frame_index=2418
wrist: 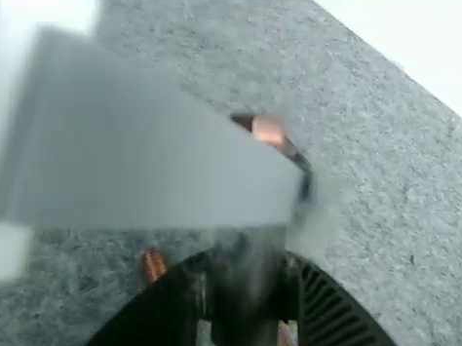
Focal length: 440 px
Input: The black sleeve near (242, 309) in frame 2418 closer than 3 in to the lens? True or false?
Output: False.
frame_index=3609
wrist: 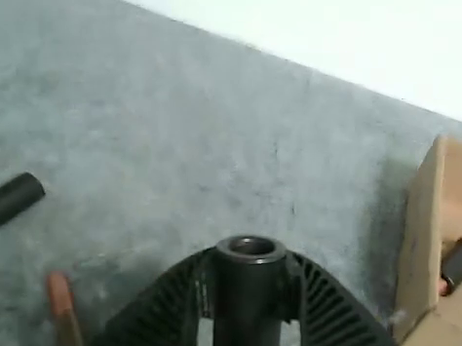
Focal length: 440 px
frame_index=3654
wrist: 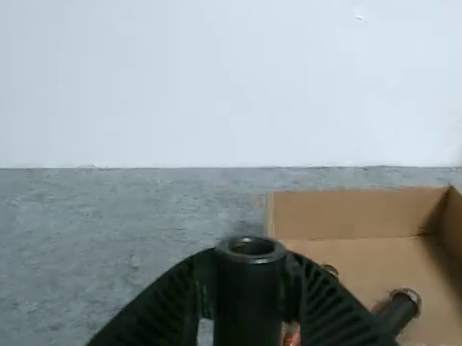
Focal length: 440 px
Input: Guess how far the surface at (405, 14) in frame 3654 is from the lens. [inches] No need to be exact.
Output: 16
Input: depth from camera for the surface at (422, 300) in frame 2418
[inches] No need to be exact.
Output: 10
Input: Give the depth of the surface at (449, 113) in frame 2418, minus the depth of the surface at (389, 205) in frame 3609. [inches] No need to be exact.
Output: 4
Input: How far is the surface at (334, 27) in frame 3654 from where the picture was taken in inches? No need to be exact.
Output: 16
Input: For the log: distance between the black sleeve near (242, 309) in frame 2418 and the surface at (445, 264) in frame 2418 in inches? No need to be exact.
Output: 8
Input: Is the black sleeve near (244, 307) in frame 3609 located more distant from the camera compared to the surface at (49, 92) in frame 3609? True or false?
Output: False.
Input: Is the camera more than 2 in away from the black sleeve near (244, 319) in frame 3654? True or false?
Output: True.
